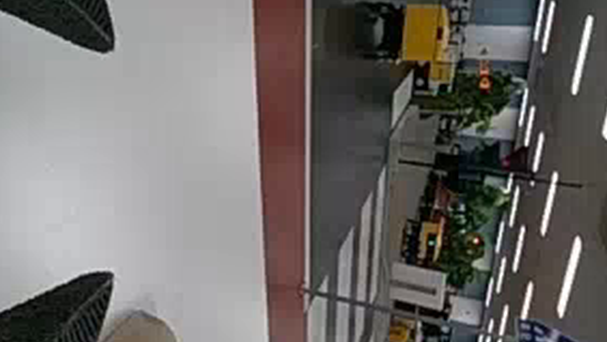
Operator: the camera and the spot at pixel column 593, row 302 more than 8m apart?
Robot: no
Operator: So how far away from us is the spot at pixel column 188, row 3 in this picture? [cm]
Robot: 39.3cm
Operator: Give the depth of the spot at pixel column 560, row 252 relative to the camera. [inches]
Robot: 286.2in
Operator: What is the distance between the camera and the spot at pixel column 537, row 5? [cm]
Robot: 1289.3cm
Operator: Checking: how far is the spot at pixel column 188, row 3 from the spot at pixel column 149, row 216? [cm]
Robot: 18.5cm
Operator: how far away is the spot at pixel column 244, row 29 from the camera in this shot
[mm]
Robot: 493mm
